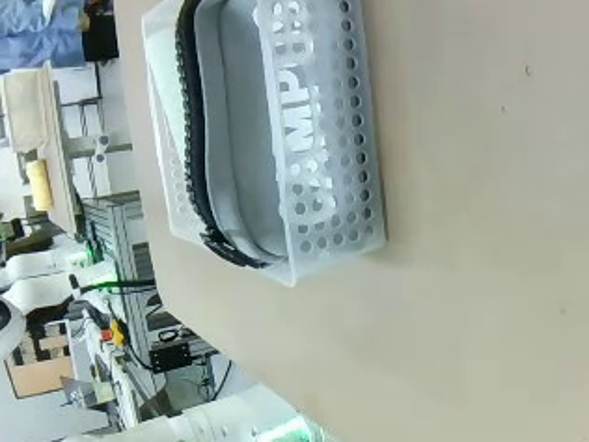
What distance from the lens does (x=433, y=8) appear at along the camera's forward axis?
1.147 feet

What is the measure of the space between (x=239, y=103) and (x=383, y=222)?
121 mm

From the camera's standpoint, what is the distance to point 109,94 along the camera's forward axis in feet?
15.502

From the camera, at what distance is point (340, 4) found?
0.404 m

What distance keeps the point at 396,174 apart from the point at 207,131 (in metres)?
0.120

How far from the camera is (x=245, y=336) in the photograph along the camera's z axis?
2.465 feet

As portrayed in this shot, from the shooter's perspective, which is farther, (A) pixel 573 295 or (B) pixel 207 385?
(B) pixel 207 385

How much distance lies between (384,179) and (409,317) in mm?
90

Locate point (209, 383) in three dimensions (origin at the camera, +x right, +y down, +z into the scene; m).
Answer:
(-0.339, 0.632, 2.589)

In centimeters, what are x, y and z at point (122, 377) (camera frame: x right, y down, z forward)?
(-66.2, 58.7, 246.9)

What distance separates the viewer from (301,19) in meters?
0.391

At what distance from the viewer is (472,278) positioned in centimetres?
36.2

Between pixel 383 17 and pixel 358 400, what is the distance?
0.294 m

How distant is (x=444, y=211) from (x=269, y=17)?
0.488ft

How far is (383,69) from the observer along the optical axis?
0.403m

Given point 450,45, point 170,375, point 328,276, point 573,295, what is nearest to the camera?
point 573,295

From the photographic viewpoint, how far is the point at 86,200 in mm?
2561

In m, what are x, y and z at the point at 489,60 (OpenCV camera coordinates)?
(0.095, -0.080, 0.319)

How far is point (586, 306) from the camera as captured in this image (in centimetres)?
28.7

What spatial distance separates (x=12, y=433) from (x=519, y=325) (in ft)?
17.295

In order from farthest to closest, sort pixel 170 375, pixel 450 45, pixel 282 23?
pixel 170 375
pixel 282 23
pixel 450 45

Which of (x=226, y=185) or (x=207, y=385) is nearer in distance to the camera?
(x=226, y=185)
